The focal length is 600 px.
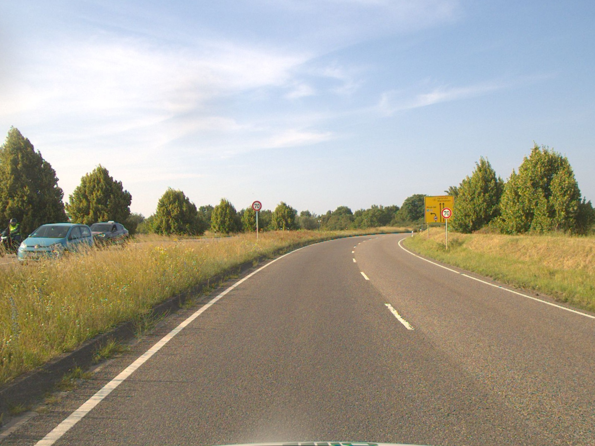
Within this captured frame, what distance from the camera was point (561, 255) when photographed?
63.2 ft

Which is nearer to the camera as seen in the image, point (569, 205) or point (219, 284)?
point (219, 284)

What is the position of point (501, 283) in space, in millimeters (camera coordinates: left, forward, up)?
(-6050, 17778, -1703)

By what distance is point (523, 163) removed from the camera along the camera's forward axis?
108 feet

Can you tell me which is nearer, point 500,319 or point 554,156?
point 500,319

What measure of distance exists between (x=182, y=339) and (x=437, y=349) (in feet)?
11.3

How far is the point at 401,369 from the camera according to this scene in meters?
6.68

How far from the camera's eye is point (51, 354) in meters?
6.28

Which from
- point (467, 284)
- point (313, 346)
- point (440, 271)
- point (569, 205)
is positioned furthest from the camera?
point (569, 205)

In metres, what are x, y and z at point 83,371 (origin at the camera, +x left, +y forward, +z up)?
(2.20, 6.18, -1.46)

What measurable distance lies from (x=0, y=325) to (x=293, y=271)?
14353 millimetres

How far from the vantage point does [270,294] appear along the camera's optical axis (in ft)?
45.3

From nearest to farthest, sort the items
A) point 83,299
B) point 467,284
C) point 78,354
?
point 78,354 < point 83,299 < point 467,284

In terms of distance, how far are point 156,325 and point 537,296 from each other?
9714 mm

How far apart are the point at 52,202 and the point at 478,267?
40.4 meters

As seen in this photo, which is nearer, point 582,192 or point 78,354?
point 78,354

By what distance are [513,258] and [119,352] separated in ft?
60.2

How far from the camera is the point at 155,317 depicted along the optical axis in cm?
952

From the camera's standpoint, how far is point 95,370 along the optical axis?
6.45m

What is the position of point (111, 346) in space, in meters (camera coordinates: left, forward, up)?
(2.25, 7.30, -1.43)

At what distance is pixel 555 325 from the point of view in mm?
9891

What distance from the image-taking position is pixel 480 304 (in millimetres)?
12695

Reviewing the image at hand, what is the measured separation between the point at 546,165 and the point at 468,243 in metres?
5.71
